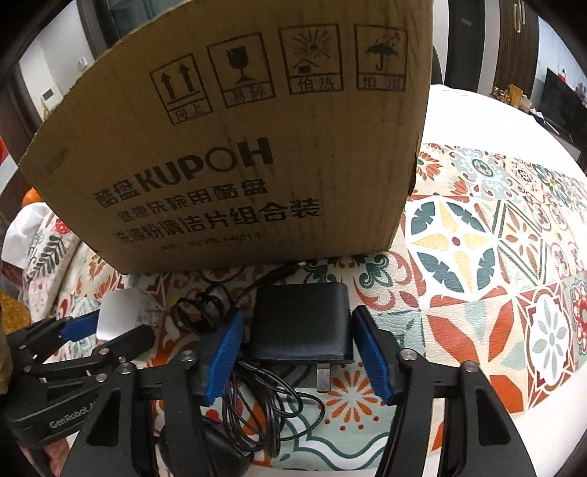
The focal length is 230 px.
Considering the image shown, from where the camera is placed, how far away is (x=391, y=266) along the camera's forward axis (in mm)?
143

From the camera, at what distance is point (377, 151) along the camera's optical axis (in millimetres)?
76

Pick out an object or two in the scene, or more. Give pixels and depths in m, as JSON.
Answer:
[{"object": "black adapter", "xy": [302, 324], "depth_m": 0.105}]

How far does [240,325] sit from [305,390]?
5.3cm

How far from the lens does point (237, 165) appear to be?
81 mm

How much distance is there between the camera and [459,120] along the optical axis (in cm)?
24.3

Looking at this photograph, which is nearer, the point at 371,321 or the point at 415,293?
the point at 371,321

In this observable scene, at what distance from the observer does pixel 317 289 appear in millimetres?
114

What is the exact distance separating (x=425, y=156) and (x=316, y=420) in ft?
0.831

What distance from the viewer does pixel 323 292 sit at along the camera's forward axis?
0.370ft

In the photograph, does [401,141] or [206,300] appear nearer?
[401,141]

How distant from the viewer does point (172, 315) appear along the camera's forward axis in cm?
14.6

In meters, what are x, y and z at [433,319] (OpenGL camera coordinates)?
(0.086, -0.042, -0.120)

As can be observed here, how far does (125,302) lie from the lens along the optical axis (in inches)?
5.25

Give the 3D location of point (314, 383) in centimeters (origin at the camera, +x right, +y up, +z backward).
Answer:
(1.0, -7.4, -11.3)

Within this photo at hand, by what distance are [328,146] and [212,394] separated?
0.098m

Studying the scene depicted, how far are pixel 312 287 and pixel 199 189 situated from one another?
7.3 cm

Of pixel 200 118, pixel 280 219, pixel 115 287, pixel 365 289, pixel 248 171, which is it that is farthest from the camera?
pixel 115 287
